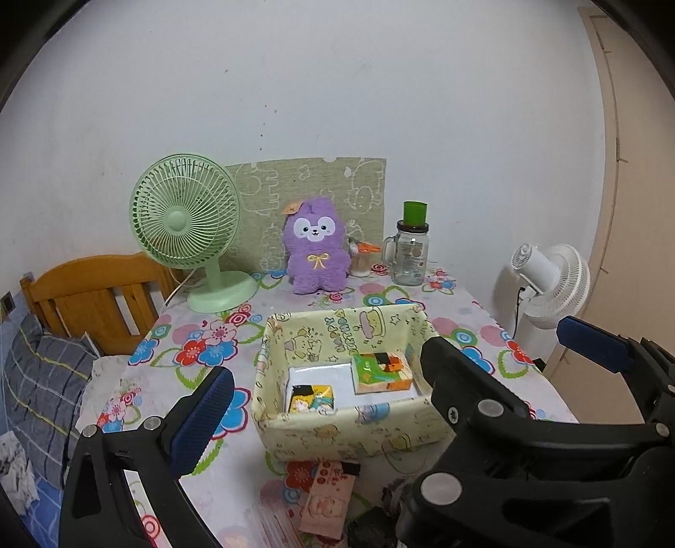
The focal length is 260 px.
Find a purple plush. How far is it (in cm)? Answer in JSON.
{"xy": [319, 263], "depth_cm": 53.4}
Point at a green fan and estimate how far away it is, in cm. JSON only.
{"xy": [184, 208], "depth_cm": 34.7}
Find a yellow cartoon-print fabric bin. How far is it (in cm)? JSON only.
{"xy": [296, 339], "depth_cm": 32.7}
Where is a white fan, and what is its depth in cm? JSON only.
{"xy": [556, 272], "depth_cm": 57.7}
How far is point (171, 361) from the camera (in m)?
0.36
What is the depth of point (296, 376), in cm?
33.6
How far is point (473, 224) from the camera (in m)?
0.68
